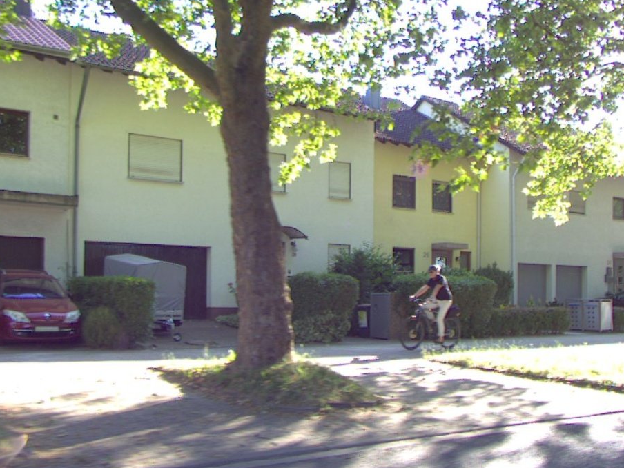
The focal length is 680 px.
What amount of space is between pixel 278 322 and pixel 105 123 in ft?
41.1

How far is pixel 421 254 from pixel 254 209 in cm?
1987

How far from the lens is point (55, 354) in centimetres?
1166

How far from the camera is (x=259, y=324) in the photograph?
8572mm

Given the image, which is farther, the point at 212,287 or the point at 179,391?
the point at 212,287

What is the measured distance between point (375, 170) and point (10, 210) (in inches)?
548

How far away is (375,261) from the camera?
21341mm

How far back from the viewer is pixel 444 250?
93.9ft

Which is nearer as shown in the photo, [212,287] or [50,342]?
[50,342]

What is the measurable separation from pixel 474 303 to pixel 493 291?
15.0 feet

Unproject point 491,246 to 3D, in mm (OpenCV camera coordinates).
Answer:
(7363, 540, 28969)

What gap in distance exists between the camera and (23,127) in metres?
17.8

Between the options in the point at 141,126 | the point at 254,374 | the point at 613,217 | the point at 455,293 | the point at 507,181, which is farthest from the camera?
the point at 613,217

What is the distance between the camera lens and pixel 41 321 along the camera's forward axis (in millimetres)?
13481

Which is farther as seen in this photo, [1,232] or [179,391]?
[1,232]

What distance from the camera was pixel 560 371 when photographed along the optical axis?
36.9ft

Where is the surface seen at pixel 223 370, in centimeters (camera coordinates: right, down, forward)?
(-114, 168, 857)

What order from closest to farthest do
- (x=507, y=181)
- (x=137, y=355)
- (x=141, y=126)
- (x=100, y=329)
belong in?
(x=137, y=355), (x=100, y=329), (x=141, y=126), (x=507, y=181)

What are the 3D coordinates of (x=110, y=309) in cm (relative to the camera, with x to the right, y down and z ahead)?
(-432, 154, 1417)

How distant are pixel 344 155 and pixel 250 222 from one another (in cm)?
1584

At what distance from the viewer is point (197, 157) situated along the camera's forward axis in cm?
2079

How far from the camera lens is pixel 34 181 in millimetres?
17837

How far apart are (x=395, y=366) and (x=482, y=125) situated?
4282mm
